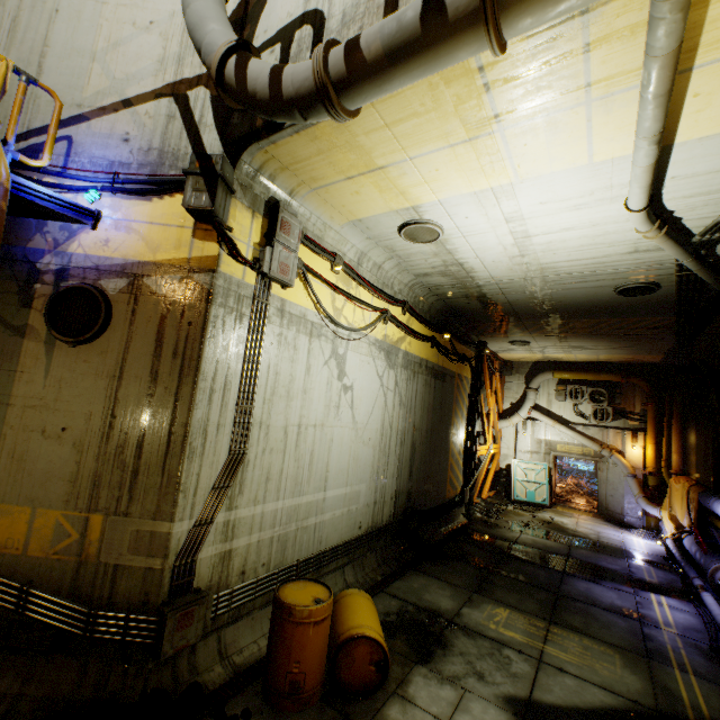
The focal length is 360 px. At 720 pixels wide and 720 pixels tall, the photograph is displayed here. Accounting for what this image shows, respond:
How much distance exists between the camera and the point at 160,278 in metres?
4.89

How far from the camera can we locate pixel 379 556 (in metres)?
8.68

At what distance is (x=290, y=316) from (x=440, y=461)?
8.14 metres

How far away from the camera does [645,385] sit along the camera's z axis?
625 inches

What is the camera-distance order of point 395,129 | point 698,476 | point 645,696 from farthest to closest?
point 698,476
point 645,696
point 395,129

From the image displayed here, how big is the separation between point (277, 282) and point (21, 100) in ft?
12.1

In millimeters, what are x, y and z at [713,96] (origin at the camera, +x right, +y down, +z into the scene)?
(3494, -2605, 3555)

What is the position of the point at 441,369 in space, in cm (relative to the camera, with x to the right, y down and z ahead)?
(269, 32, 1188)

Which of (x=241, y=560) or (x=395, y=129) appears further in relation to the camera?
(x=241, y=560)

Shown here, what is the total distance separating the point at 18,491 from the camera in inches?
177

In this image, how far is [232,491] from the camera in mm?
5203

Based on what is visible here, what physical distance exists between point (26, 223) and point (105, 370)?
2.37 meters

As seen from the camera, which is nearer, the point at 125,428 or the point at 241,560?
the point at 125,428

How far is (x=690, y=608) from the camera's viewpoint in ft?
27.4

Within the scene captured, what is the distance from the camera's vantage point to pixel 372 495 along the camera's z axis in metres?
8.45

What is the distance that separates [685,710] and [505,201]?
25.8 feet

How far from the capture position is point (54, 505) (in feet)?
14.7

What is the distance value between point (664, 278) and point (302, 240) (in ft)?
25.0

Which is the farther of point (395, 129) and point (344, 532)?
point (344, 532)

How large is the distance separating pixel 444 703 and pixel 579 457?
1591cm

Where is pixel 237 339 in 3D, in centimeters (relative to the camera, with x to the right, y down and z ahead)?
(-177, -30, 523)

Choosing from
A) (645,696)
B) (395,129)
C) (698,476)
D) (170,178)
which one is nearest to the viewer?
(395,129)

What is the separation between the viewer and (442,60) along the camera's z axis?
9.59ft
